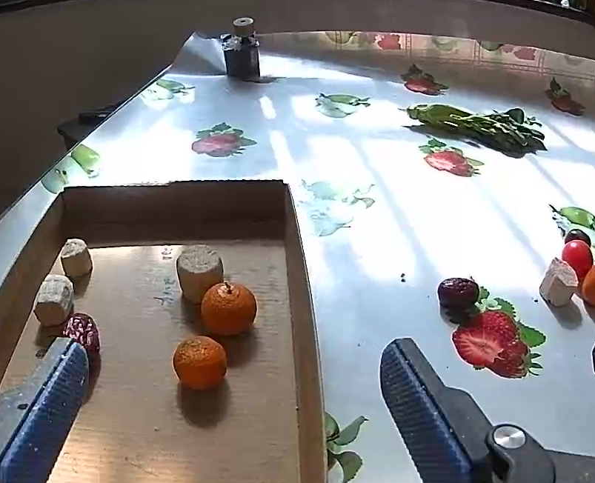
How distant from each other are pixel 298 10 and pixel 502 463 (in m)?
1.37

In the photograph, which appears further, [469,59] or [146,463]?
[469,59]

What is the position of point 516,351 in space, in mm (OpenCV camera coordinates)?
(152, 75, 281)

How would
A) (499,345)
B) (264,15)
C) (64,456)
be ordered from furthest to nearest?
(264,15), (499,345), (64,456)

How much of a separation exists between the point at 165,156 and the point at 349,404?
1.144ft

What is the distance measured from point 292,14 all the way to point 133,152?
3.154 ft

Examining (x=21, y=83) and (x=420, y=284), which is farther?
(x=21, y=83)

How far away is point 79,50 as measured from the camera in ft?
4.38

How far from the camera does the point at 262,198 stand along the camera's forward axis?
14.81 inches

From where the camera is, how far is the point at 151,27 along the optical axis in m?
1.28

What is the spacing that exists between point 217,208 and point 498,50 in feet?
1.93

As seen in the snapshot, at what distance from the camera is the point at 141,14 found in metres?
1.26

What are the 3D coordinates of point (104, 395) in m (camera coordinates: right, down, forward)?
(-0.112, 0.094, 0.242)

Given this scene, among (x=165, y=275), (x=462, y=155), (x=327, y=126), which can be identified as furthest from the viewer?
(x=327, y=126)

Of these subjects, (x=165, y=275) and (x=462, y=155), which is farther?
(x=462, y=155)

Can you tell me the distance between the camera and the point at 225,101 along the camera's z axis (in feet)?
2.02

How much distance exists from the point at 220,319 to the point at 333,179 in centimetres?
22.3

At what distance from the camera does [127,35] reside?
1301 mm

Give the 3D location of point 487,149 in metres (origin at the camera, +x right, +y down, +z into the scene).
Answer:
(0.234, -0.109, 0.516)

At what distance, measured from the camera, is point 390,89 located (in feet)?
2.19

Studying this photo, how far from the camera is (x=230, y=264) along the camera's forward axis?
0.34 m

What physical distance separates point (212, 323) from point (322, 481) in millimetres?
126

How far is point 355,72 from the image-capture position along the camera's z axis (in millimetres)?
727
